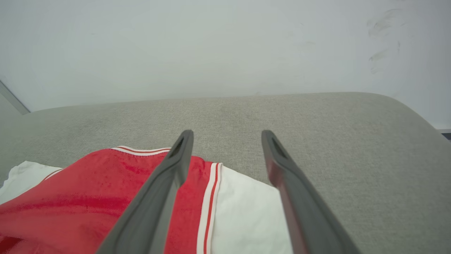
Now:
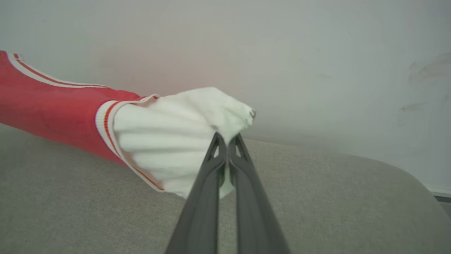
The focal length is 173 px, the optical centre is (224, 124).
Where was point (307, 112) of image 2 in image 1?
[317, 64]
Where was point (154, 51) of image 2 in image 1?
[196, 34]
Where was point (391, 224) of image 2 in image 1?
[396, 111]
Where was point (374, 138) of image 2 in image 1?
[377, 79]
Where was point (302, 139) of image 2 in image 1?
[317, 91]
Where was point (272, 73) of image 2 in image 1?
[286, 35]
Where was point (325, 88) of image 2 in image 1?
[328, 40]
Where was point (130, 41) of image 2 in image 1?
[179, 29]
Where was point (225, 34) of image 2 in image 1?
[248, 10]
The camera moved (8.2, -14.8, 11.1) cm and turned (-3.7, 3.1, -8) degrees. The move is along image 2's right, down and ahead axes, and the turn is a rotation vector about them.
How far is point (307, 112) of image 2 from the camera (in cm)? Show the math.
In image 1: (317, 64)
Lens distortion: small
Corrected for the turn = (317, 64) rotated by (3.7, -3.1, 8) degrees = (315, 66)
Parallax in y = 66 − 112 = -46 px
Pixels from centre = 66 − 124 = -58 px
Depth = (focal length × move down − pixels from centre × move ahead) ÷ parallax = (173 × (-14.8) − (-58) × 11.1) ÷ (-46) = (-2560.4 − (-643.8)) ÷ (-46) = -1916.6 ÷ (-46) = 41.7 cm
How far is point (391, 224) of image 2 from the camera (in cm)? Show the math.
In image 1: (396, 111)
Lens distortion: too large to triangulate
Depth ≈ 24.0 cm
